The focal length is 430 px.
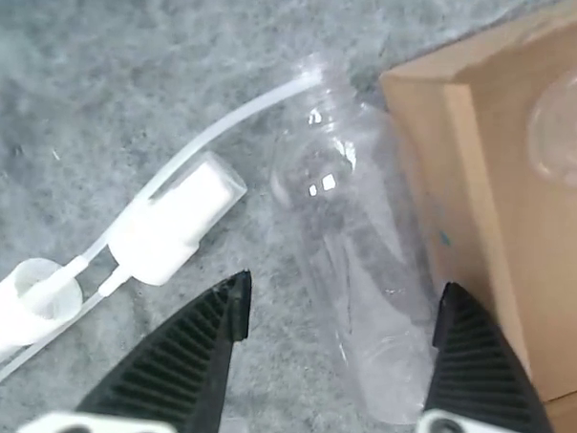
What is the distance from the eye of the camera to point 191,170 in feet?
0.46

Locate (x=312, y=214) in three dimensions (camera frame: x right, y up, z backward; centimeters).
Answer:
(0.9, 0.1, -15.2)

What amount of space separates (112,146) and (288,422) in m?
0.13

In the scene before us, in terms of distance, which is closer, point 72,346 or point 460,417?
point 460,417

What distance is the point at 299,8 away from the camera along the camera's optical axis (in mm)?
134

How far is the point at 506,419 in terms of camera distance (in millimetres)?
80

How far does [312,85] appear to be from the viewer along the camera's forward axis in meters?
0.14

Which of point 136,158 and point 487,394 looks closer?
point 487,394

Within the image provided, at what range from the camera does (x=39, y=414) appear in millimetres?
166

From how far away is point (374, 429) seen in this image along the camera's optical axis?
0.599 feet

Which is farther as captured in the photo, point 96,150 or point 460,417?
point 96,150

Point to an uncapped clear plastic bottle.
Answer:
[349,248]

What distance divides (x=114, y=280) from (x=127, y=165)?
40 mm

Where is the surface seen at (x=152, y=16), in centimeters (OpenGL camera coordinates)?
(-4.1, 6.0, -13.0)

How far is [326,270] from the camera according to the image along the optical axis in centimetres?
15.9

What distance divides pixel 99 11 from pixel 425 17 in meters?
0.10

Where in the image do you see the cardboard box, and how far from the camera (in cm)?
(478, 180), 10.6 cm

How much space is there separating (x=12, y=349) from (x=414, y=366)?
0.15m

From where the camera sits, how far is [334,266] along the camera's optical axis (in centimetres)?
15.9
